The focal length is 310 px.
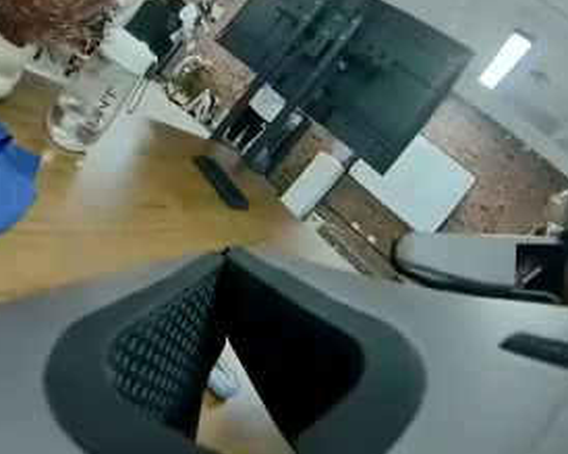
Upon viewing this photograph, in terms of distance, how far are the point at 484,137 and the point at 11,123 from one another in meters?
4.343

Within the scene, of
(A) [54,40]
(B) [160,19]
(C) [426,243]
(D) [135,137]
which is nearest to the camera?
(C) [426,243]

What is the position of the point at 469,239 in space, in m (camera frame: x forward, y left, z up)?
(0.196, -0.114, -0.014)

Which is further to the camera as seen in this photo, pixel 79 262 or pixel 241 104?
pixel 241 104

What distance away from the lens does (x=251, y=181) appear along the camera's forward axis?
84.0 cm

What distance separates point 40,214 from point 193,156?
44.7 centimetres

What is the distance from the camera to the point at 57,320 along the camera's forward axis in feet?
0.227

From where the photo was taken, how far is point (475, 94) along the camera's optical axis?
3409mm

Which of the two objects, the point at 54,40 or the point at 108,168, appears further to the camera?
the point at 108,168

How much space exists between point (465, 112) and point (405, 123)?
2.999 meters

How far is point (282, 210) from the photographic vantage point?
0.845 meters

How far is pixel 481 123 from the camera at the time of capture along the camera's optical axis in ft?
11.527

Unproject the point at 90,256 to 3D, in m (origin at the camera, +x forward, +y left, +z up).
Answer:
(0.257, 0.167, -0.036)

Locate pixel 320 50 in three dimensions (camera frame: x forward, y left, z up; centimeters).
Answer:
(124.3, -18.9, 75.5)

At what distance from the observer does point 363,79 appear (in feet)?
4.165

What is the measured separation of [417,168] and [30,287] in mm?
3888

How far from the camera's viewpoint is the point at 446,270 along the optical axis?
0.184 metres

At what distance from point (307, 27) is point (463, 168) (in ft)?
9.996

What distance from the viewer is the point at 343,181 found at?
151.94 inches

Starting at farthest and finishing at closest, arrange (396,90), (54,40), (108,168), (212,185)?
(396,90) > (212,185) > (108,168) > (54,40)

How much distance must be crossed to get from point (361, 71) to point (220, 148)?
800 millimetres

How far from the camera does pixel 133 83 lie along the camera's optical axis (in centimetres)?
30.8

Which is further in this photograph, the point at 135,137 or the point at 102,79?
the point at 135,137
